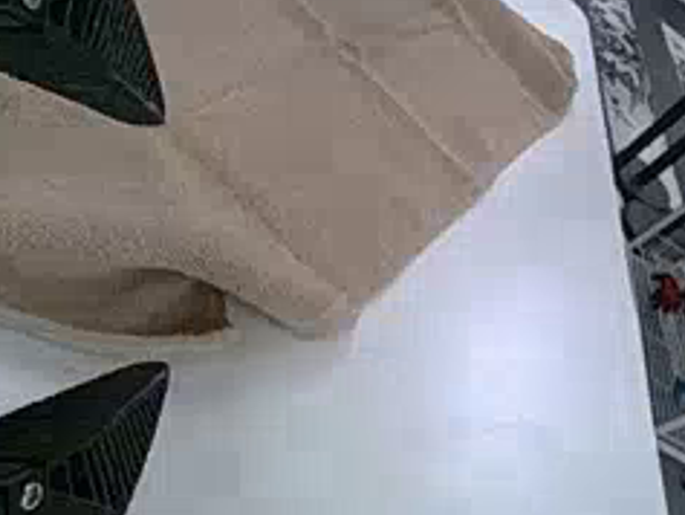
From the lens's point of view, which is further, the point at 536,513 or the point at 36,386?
the point at 536,513

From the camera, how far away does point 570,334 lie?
0.461 meters

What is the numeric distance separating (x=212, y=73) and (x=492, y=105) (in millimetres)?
287

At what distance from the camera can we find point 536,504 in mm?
360

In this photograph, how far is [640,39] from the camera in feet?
12.199

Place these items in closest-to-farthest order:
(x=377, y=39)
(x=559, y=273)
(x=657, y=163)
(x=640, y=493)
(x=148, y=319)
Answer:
1. (x=148, y=319)
2. (x=640, y=493)
3. (x=559, y=273)
4. (x=377, y=39)
5. (x=657, y=163)

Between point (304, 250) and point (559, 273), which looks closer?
point (304, 250)

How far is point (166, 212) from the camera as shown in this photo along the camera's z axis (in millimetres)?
336

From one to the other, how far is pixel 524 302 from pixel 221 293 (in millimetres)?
232

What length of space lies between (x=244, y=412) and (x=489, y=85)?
44.0 cm

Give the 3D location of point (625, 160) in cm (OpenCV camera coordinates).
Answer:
(104.5, -35.7, 221.3)

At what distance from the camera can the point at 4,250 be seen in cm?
28.7

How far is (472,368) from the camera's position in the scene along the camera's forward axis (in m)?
0.397

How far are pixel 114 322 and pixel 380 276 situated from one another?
0.164 m

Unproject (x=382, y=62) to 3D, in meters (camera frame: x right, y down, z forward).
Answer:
(0.036, -0.172, 0.546)

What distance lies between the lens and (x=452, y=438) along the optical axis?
0.360 m

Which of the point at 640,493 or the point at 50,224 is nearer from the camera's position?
the point at 50,224

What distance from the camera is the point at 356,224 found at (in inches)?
16.50

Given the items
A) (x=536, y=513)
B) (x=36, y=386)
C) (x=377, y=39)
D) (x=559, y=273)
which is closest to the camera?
(x=36, y=386)

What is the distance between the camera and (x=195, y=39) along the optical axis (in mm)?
444

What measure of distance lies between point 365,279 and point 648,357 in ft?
5.444

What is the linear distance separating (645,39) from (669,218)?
242.9 cm

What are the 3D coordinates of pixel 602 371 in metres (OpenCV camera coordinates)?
(0.195, 0.085, 0.454)
